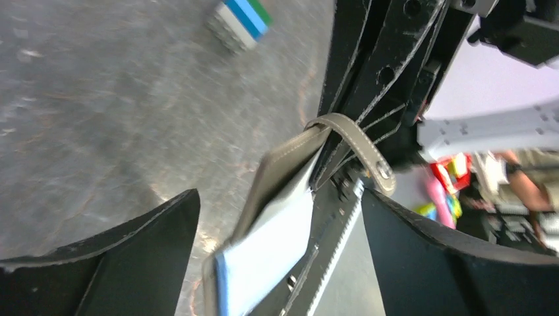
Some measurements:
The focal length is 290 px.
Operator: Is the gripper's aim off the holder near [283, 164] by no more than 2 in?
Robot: Yep
